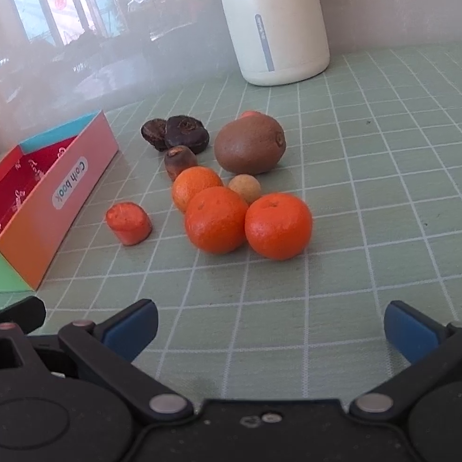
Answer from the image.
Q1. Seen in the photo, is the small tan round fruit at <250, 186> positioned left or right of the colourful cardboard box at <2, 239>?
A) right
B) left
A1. A

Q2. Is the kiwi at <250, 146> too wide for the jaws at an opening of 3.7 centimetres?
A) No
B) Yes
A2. B

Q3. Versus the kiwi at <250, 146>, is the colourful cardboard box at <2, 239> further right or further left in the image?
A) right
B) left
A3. B

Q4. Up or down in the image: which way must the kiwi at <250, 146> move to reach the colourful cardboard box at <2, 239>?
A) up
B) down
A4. B

